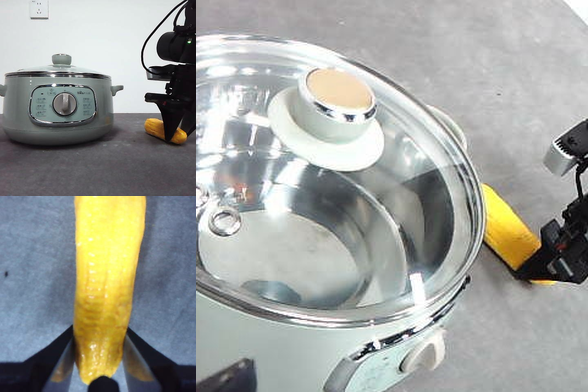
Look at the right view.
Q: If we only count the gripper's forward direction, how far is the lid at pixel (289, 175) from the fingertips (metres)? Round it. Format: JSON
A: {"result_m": 0.33}
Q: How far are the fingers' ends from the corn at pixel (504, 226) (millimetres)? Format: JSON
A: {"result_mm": 432}
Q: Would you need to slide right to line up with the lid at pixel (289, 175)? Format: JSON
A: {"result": false}
